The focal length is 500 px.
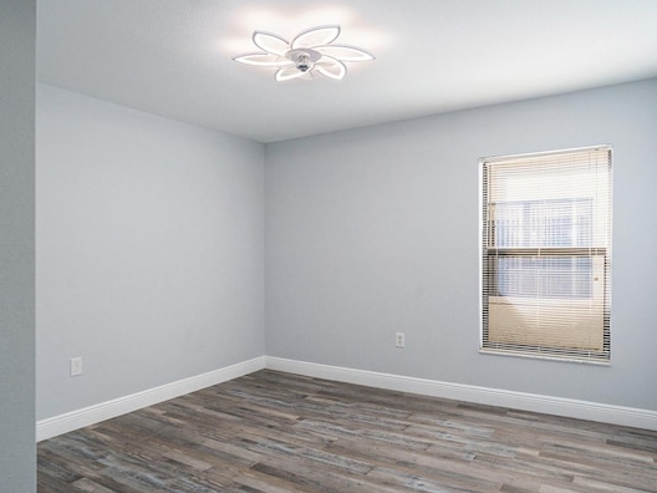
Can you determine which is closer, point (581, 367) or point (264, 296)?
point (581, 367)

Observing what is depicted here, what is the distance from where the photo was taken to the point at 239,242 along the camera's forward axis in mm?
5069

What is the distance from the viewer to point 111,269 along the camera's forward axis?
3.87 m

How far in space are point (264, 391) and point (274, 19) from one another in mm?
3151

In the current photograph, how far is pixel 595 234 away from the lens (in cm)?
365

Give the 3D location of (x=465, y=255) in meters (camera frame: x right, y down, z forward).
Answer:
(1.14, 0.08, 4.12)

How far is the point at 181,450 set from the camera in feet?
10.4

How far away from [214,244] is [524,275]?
2791mm

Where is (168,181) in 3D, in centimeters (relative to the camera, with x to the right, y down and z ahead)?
(-138, -56, 432)

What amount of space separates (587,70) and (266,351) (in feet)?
12.8

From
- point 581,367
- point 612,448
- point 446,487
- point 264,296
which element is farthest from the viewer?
point 264,296

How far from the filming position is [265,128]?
474 centimetres

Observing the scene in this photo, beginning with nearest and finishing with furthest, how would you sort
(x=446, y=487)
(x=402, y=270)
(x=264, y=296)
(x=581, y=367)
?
(x=446, y=487) < (x=581, y=367) < (x=402, y=270) < (x=264, y=296)

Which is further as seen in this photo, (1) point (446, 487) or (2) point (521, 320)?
(2) point (521, 320)

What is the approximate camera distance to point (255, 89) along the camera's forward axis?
141 inches

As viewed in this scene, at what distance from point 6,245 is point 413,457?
2580mm

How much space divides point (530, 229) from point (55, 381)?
145 inches

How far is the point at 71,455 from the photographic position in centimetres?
309

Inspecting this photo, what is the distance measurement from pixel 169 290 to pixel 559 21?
3476 millimetres

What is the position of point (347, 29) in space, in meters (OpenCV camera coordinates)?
(0.10, -1.14, 2.63)

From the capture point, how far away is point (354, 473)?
9.20ft

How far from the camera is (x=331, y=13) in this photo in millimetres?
2448

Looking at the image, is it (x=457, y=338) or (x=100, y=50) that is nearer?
(x=100, y=50)
